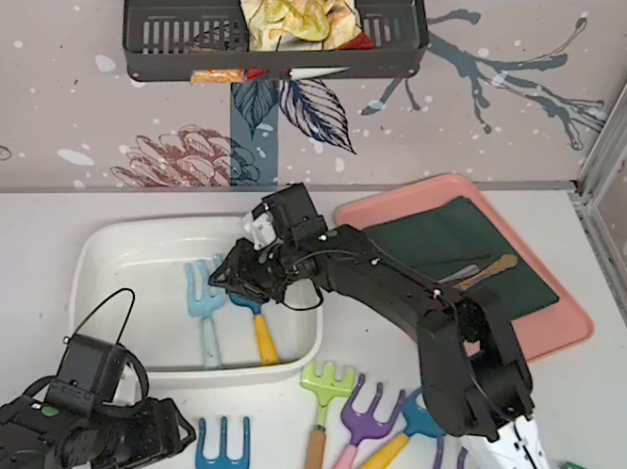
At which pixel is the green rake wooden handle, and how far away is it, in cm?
(325, 386), 97.7 cm
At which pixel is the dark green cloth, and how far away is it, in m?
(456, 229), 1.164 m
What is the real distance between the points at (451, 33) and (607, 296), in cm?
48.4
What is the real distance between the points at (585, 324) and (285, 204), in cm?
51.7
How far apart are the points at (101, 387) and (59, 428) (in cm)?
8.6
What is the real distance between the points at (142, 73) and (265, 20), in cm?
18.1
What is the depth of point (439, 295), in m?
0.705
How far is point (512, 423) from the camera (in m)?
0.659
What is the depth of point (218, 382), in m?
0.983
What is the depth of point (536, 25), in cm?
106.1
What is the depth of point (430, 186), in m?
1.237
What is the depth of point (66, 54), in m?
1.080
